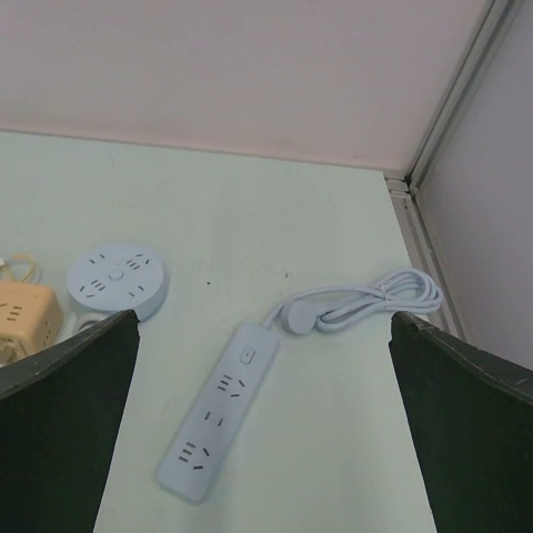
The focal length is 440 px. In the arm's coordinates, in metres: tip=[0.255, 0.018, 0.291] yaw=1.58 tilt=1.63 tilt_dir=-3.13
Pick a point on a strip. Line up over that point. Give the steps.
Strip: at (221, 411)
Where the gripper would land: (222, 517)
Offset right in the image ≈ -0.007 m
Offset up in the image ≈ 0.078 m
Image right, in the arm's axes = (cos(yaw), sin(yaw)) = (cos(1.58), sin(1.58)) = (-0.009, 1.000)
Image up, in the arm's axes = (-sin(yaw), cos(yaw)) = (-1.000, -0.009)
Move = offset right × image right + offset up × image up = -0.007 × (-0.009, 1.000) + 0.078 × (-1.000, -0.009) = (-0.078, -0.008) m
Target = tip + move = (0.255, 0.018) + (-0.078, -0.008) = (0.177, 0.010) m
Length of the move = √((-0.078)² + (-0.008)²) = 0.078 m
Lined up already (within 0.02 m)? 0.078 ≥ 0.02, so no
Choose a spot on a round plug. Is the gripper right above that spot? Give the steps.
Round plug: at (297, 314)
Where the gripper would land: (222, 517)
Offset right in the image ≈ 0.065 m
Offset up in the image ≈ 0.187 m
Image right, in the arm's axes = (cos(yaw), sin(yaw)) = (cos(1.58), sin(1.58)) = (-0.009, 1.000)
Image up, in the arm's axes = (-sin(yaw), cos(yaw)) = (-1.000, -0.009)
Move = offset right × image right + offset up × image up = 0.065 × (-0.009, 1.000) + 0.187 × (-1.000, -0.009) = (-0.188, 0.063) m
Target = tip + move = (0.255, 0.018) + (-0.188, 0.063) = (0.067, 0.081) m
Length of the move = √((-0.188)² + 0.063²) = 0.198 m
Lined up (within 0.02 m)? 0.198 ≥ 0.02, so no
